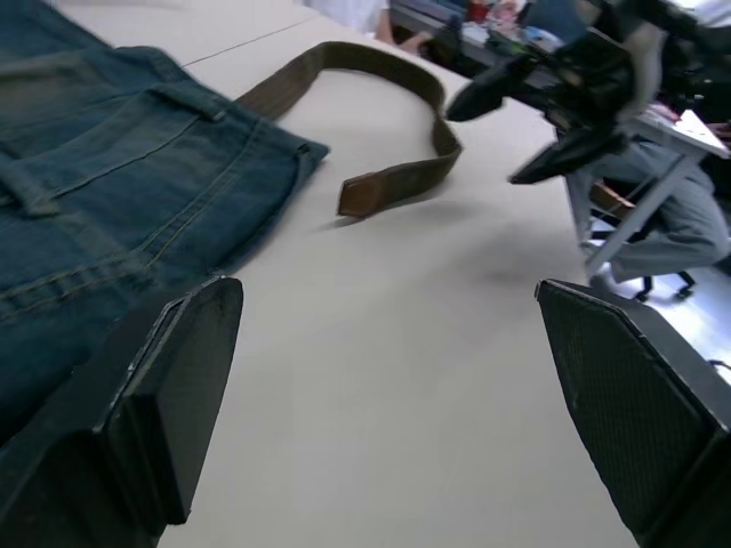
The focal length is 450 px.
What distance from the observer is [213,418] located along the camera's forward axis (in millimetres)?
82

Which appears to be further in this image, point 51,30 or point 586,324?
point 51,30

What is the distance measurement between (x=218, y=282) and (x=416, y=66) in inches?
19.38

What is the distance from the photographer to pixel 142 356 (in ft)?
0.201

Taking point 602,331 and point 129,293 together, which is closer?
point 602,331

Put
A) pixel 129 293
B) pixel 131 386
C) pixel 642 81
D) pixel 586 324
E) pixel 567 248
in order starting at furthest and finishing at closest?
pixel 567 248
pixel 642 81
pixel 129 293
pixel 586 324
pixel 131 386

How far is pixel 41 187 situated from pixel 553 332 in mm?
249

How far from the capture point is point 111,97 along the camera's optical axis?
31.3cm

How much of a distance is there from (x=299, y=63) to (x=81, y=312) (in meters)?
0.330

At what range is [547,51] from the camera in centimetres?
30.1

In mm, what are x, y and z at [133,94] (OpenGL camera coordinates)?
(-168, 130, -323)

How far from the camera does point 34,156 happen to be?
0.805ft

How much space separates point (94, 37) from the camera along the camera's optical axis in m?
0.373

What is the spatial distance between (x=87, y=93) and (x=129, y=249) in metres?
0.161

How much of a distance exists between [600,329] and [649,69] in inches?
11.07

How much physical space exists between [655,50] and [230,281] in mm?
311

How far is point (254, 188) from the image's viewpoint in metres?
0.293

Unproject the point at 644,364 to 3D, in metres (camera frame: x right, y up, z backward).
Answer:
(0.041, -0.014, -0.066)

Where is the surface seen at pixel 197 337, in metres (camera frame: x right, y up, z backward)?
(-0.027, -0.010, -0.072)

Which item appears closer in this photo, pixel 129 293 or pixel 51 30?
pixel 129 293

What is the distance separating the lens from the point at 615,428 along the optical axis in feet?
0.238

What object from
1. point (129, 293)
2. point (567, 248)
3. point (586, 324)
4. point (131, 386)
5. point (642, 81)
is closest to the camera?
point (131, 386)

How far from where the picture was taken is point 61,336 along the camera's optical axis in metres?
0.175
